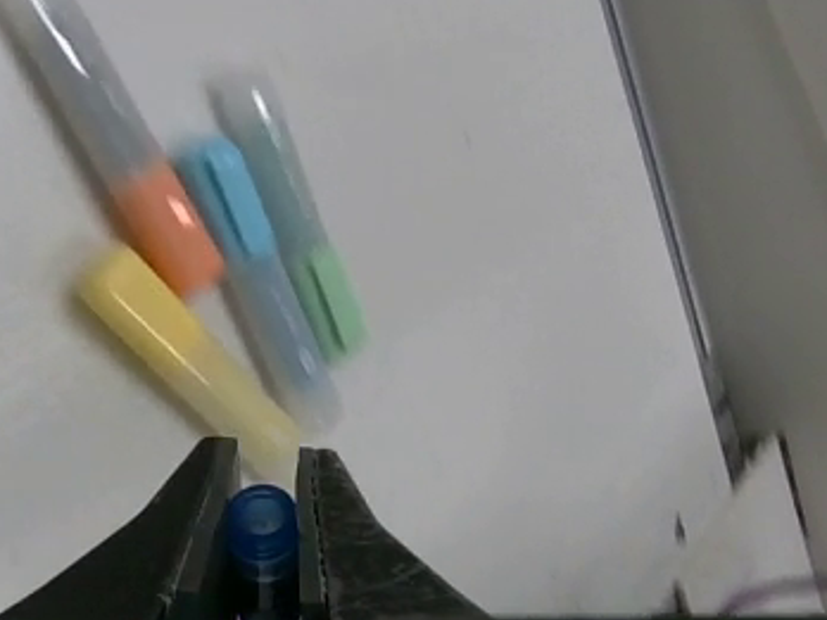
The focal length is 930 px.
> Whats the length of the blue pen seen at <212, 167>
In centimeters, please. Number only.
12
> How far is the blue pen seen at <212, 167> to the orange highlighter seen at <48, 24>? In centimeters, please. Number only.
7
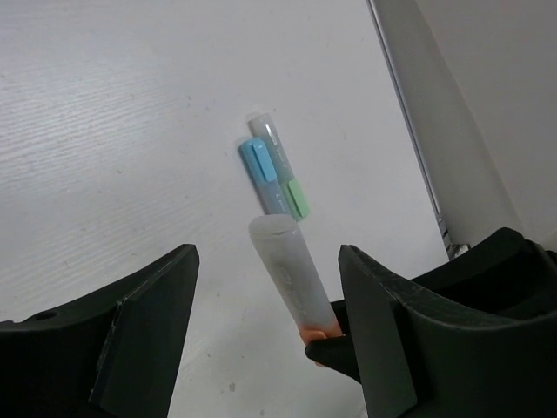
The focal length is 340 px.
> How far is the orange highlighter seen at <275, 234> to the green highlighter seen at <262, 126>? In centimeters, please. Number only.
21
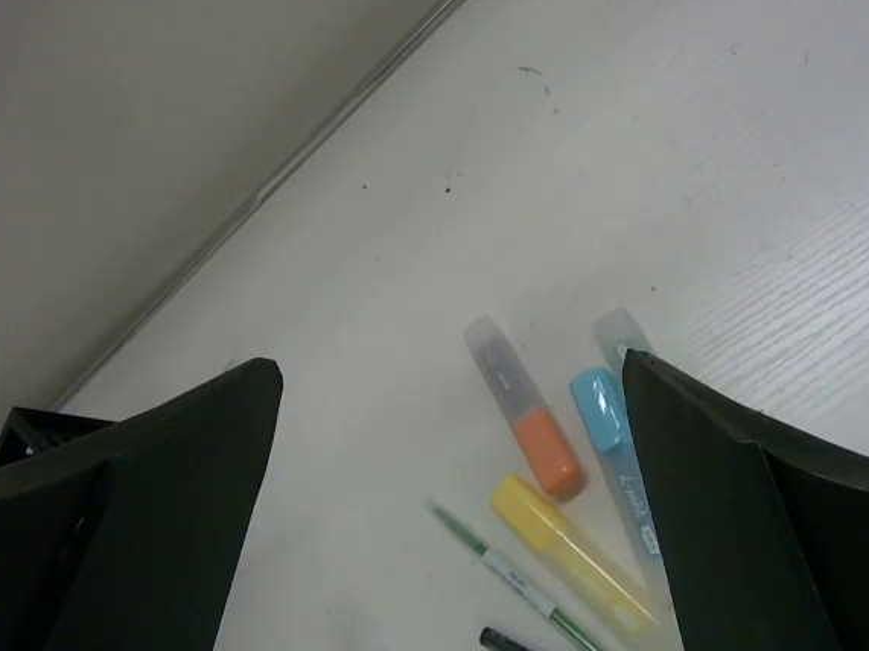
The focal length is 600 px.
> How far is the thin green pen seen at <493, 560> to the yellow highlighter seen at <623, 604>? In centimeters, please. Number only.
8
